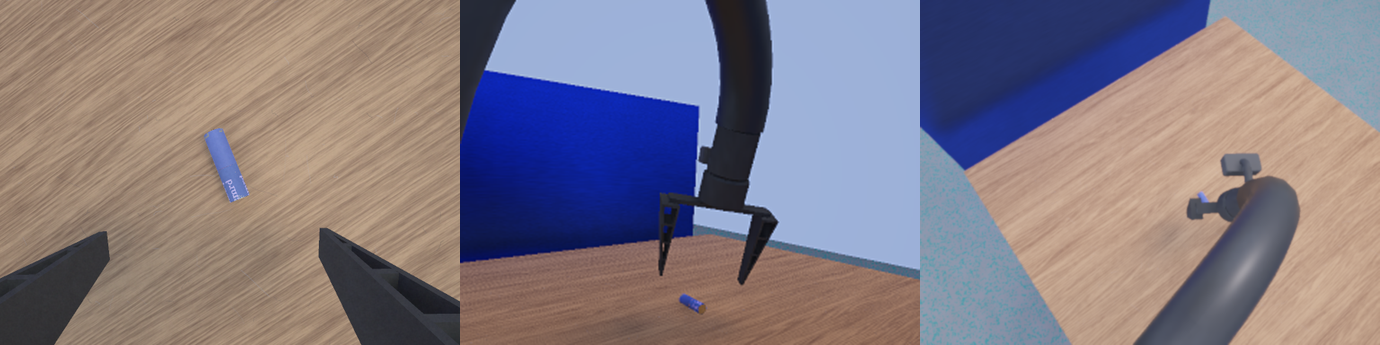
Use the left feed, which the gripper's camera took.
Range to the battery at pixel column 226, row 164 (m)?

approximately 0.190 m

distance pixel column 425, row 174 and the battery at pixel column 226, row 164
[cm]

approximately 13.1 cm

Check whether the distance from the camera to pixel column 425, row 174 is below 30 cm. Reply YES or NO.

YES

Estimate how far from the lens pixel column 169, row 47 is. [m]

approximately 0.216 m

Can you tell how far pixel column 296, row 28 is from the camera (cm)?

approximately 20.5 cm

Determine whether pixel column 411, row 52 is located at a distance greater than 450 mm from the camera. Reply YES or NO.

NO

